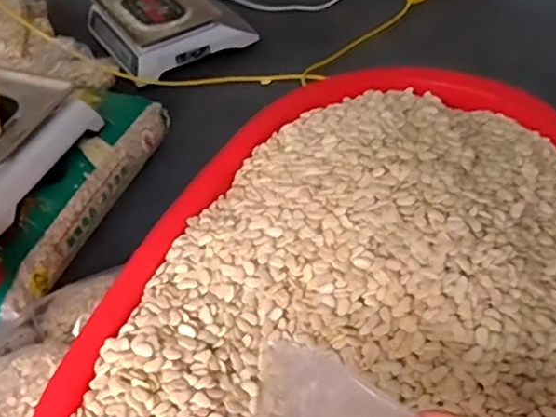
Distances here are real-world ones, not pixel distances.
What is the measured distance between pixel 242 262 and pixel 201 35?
88.0 cm

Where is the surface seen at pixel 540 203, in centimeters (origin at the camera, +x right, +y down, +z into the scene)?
(35.3, -0.5, 80.9)

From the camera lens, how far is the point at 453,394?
659 mm

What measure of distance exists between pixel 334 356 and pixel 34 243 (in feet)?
1.942

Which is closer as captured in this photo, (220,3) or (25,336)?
(25,336)

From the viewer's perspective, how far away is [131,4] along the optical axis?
1.573 metres

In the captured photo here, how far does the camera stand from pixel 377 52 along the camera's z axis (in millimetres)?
1764

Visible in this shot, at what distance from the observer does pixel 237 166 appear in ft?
3.153

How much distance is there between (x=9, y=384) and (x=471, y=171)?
70.4cm

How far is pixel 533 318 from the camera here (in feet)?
2.293

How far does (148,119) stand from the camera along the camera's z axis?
130.6 centimetres

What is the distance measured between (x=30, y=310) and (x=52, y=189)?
0.256 meters

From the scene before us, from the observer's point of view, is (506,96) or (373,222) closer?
(373,222)

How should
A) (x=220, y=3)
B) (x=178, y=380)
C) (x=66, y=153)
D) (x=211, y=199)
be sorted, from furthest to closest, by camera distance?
(x=220, y=3)
(x=66, y=153)
(x=211, y=199)
(x=178, y=380)

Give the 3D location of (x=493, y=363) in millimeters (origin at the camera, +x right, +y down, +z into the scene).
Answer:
(245, 177, 663)

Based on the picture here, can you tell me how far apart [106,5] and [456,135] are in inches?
41.19

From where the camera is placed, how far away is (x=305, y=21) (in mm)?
1725

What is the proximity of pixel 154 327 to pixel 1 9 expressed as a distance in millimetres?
1048

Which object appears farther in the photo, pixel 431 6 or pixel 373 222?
pixel 431 6

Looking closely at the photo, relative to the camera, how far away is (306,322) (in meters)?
0.745

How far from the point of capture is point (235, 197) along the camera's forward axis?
0.909 m

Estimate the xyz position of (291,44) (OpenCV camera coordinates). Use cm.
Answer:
(3.7, -44.1, 172.1)

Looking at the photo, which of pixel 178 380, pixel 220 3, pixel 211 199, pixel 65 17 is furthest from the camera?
pixel 65 17
